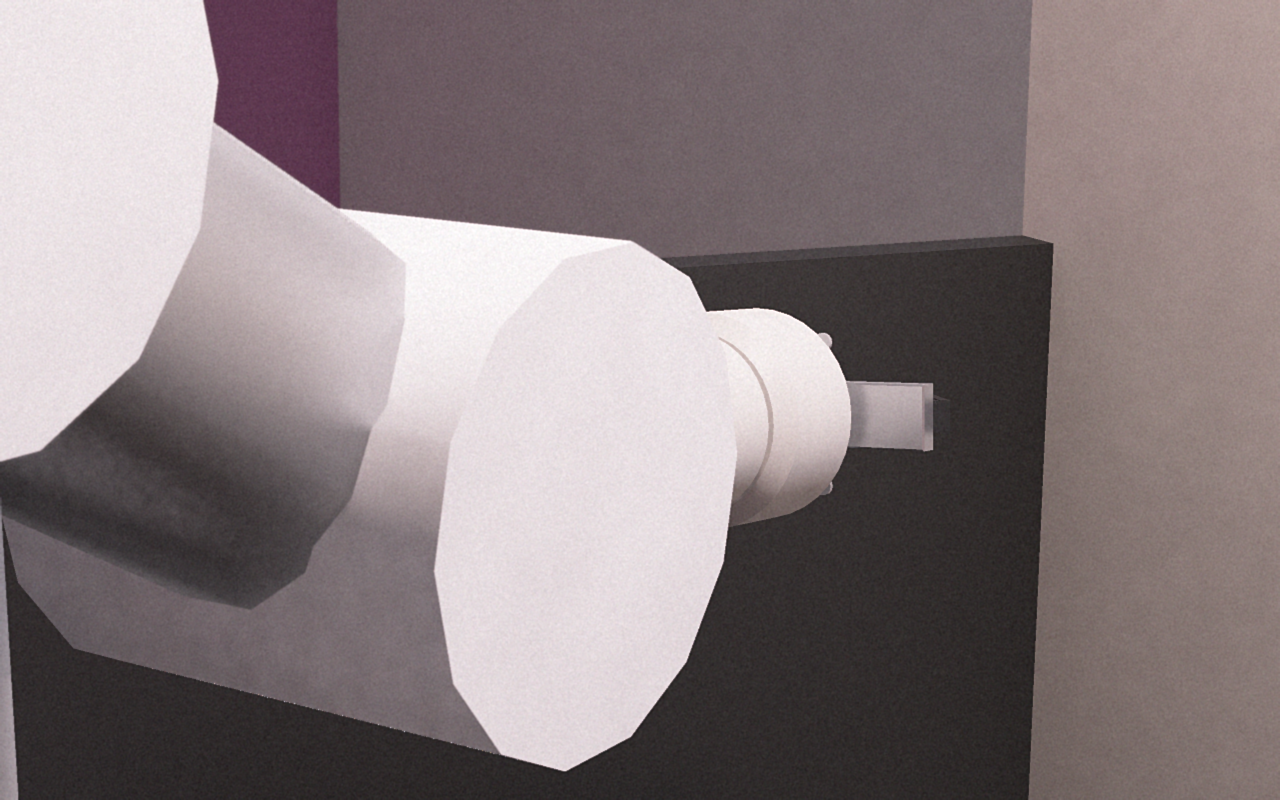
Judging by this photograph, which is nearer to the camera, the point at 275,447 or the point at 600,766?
the point at 275,447

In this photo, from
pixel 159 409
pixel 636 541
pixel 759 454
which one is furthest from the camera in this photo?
pixel 759 454

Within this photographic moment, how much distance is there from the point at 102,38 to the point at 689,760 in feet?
1.74

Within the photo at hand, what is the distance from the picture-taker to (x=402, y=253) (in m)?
0.51

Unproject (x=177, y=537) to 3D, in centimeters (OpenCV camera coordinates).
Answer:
(-8.5, 2.5, 46.8)

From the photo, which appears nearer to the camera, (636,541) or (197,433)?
(197,433)

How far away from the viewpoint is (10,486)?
442 millimetres

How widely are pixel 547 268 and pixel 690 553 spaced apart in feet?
0.28

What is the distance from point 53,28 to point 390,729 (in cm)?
47.6

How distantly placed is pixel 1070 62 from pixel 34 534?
1.521 feet

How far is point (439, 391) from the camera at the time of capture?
0.48 metres

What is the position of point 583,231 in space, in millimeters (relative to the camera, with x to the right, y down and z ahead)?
(-92, -274, 4142)

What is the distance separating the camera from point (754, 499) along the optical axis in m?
0.65

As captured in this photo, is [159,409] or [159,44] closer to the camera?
[159,44]

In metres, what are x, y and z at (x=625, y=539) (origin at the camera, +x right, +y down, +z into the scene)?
(-0.003, 0.029, 0.524)

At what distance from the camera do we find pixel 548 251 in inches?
19.68

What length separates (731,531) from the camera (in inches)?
34.01

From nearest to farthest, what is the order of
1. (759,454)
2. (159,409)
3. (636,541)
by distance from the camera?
1. (159,409)
2. (636,541)
3. (759,454)

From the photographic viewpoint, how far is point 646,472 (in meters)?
0.53

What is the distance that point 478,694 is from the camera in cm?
48.6

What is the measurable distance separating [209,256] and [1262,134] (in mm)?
441

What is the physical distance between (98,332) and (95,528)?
7.6 cm

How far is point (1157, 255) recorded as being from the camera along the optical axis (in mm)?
840
